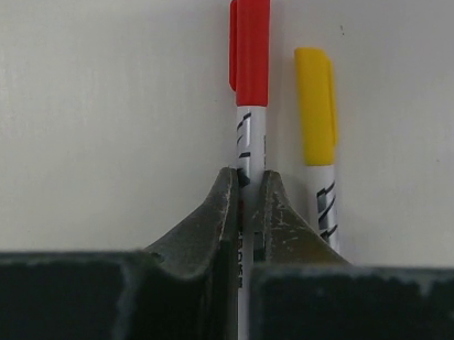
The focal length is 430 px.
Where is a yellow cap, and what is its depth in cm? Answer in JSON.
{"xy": [314, 66], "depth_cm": 15.1}
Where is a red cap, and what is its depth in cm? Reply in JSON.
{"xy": [248, 8], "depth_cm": 14.2}
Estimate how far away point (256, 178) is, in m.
0.138
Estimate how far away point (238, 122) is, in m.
0.144
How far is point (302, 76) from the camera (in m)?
0.151
